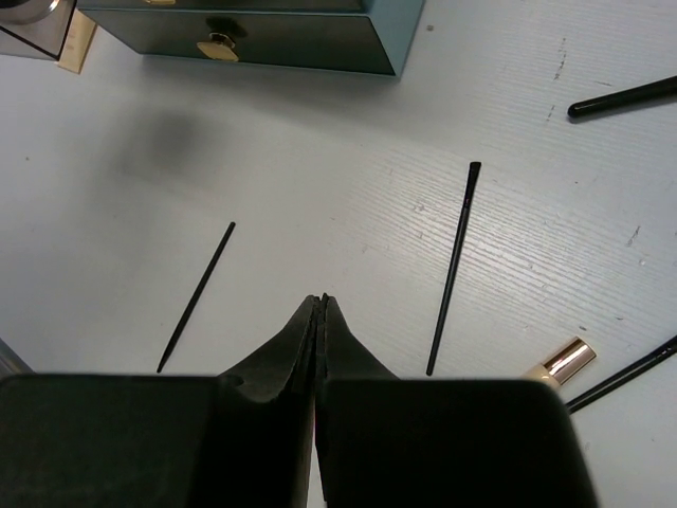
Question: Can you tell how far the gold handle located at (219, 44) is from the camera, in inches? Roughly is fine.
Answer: about 14 in

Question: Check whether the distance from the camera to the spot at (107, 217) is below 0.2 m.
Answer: no

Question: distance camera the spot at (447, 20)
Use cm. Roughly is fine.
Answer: about 34 cm

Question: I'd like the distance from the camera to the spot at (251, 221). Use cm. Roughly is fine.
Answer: about 39 cm

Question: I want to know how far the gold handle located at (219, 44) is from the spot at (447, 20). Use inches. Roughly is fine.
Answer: about 8 in

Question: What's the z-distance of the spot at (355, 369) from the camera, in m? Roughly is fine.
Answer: about 0.08 m

